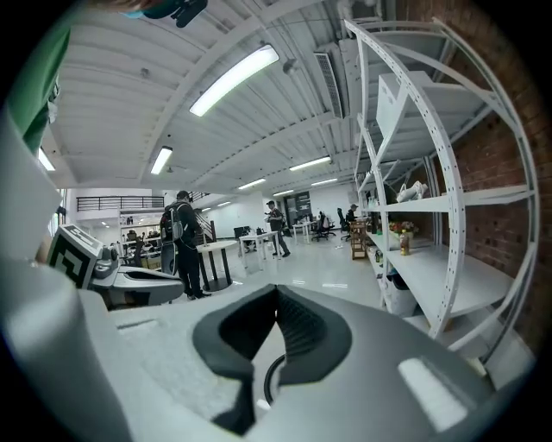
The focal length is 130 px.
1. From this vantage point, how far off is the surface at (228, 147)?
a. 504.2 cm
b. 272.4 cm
b.
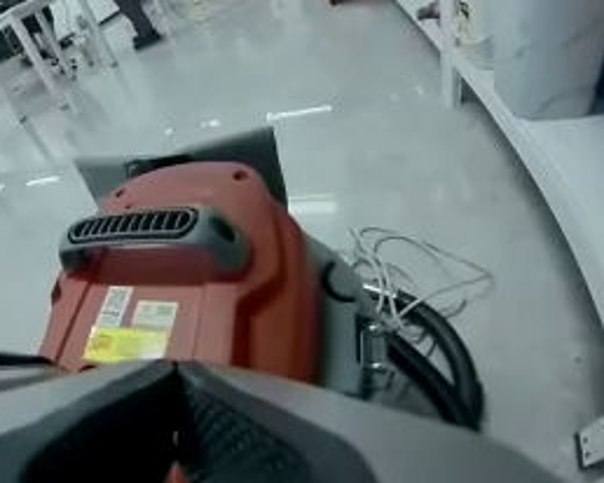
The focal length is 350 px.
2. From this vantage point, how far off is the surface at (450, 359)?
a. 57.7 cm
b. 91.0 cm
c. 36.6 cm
a.
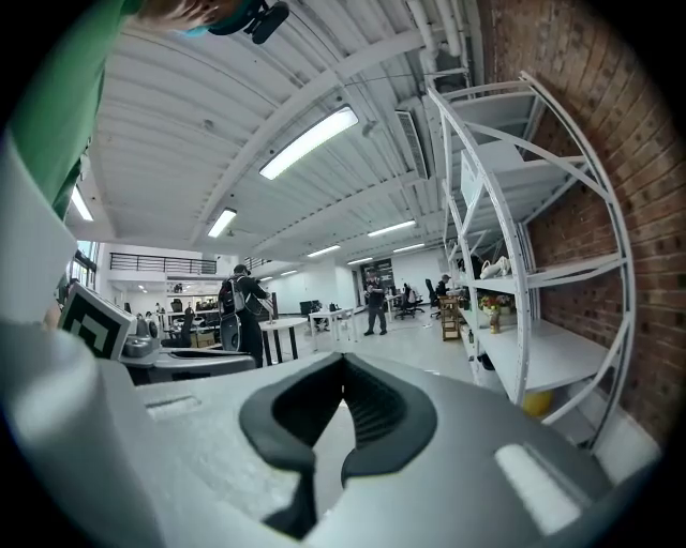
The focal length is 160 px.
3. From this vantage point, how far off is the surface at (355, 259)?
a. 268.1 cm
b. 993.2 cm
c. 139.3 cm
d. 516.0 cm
d.
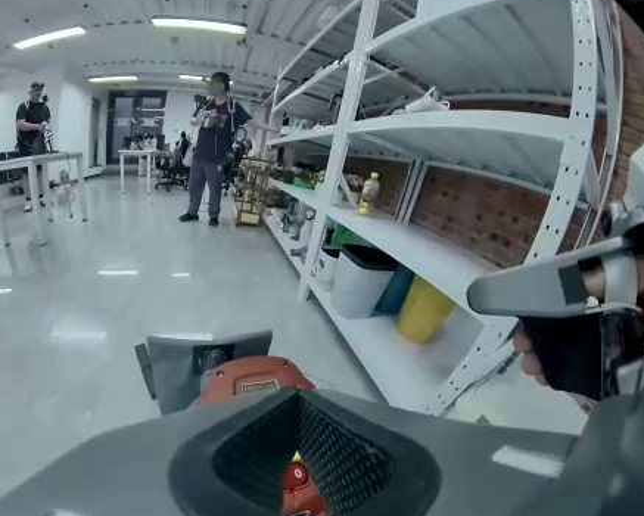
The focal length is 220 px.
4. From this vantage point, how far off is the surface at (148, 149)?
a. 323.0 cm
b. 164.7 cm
a.
